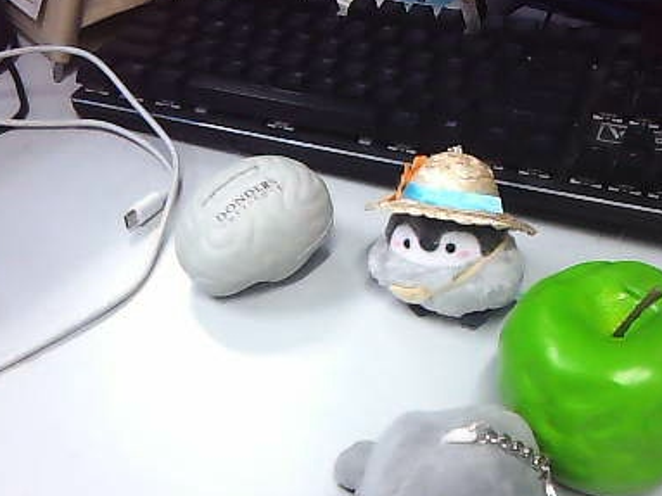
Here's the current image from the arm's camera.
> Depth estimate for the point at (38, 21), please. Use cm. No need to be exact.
54 cm
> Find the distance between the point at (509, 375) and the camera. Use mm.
262 mm
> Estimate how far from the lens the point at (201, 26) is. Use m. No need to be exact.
0.50 m
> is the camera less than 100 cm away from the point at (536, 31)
yes
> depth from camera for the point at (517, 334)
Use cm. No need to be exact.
26 cm
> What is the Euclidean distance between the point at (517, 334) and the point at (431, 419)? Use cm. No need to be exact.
5 cm
